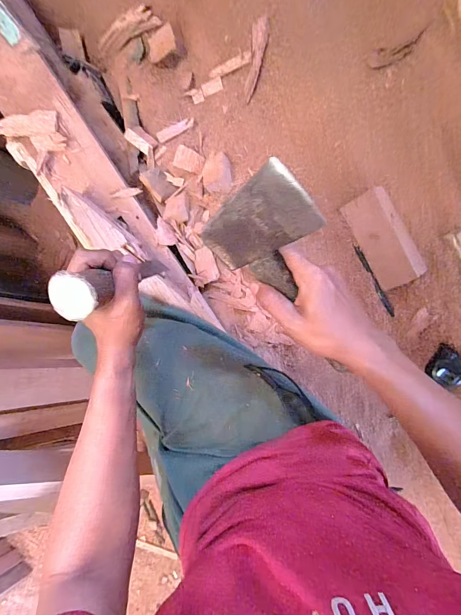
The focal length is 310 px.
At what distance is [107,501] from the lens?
318mm

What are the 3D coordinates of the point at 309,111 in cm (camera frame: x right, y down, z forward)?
(15.0, -37.2, 59.5)

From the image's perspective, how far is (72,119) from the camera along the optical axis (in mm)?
606

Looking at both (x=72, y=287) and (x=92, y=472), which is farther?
(x=92, y=472)

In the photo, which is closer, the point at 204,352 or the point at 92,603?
the point at 92,603

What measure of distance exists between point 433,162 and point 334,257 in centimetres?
23.2

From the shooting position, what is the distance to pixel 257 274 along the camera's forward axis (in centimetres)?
31.5

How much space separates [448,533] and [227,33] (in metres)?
1.067

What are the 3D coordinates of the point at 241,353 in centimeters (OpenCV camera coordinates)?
(1.8, 7.2, 48.9)

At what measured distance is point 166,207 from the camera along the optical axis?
63.1 cm

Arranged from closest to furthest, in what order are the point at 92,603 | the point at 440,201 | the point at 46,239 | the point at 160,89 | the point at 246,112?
the point at 92,603
the point at 440,201
the point at 246,112
the point at 160,89
the point at 46,239

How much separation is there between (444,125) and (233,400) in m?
0.607

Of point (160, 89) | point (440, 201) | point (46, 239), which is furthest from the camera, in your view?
point (46, 239)

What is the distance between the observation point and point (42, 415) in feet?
3.544

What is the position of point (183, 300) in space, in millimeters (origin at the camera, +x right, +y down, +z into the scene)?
(-84, -12, 556)

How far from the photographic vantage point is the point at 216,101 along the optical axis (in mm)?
657

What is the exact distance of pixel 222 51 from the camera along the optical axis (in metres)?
0.652

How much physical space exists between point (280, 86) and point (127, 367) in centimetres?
60.2

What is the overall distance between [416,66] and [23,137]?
29.53 inches

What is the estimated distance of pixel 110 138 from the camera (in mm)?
674

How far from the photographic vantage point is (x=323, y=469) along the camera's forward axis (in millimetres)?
378

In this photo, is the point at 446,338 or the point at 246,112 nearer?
the point at 446,338

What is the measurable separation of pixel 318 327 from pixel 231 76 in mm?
619
